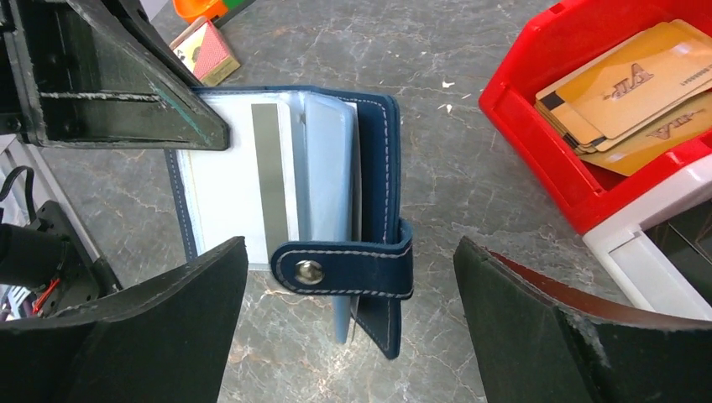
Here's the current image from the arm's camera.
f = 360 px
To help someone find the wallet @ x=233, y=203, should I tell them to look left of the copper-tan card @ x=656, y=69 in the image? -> yes
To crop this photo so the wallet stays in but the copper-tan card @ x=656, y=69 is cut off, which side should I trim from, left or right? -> right
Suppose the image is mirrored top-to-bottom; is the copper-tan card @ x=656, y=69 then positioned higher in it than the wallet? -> no
